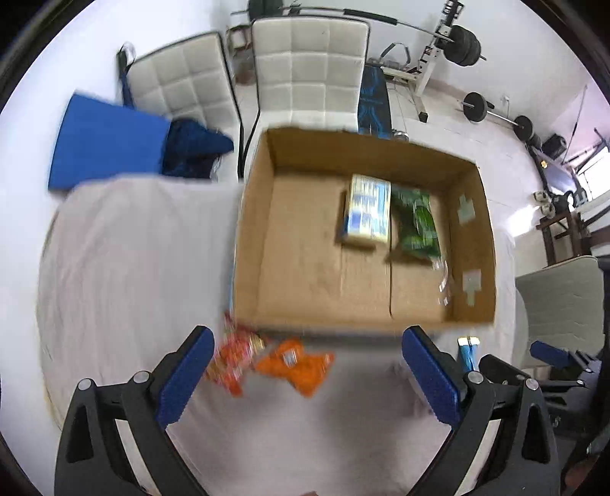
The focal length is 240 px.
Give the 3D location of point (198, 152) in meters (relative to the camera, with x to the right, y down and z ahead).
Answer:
(-0.360, -0.340, 0.658)

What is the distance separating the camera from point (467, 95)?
4.213 ft

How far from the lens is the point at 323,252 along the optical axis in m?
0.334

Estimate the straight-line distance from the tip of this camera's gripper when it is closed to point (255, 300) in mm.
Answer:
188

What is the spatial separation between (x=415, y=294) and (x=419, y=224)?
10.7 centimetres

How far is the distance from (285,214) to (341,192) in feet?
0.308

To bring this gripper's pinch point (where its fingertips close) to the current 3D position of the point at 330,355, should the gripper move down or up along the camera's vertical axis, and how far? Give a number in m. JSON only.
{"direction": "down", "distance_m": 0.102}

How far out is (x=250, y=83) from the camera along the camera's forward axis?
1.340 metres

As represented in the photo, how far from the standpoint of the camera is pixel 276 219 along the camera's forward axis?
340mm

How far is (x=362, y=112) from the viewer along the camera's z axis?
1112 millimetres

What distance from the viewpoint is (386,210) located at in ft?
1.023

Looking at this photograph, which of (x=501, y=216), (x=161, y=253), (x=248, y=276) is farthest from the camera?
(x=501, y=216)

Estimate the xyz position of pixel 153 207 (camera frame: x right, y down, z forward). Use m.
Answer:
(-0.276, -0.086, 0.346)

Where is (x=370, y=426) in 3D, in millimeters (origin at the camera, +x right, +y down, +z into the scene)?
(93, 255, 272)

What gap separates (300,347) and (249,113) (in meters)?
0.889

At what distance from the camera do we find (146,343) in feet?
0.948

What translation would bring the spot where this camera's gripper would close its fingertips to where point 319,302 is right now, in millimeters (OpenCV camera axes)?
(16, 30, 191)

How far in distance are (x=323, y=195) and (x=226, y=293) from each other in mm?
205

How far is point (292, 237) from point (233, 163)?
52.9 centimetres

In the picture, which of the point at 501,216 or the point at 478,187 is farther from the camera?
the point at 501,216

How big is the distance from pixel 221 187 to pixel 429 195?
0.355 metres

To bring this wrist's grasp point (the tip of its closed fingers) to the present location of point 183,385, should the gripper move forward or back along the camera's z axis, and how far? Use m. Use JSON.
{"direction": "back", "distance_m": 0.059}

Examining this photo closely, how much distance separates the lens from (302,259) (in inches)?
12.99

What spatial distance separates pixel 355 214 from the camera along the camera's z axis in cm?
31.0

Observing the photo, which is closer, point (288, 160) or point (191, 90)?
point (288, 160)

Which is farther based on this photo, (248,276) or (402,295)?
(402,295)

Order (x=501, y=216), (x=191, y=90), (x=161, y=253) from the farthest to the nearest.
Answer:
(x=501, y=216) → (x=191, y=90) → (x=161, y=253)
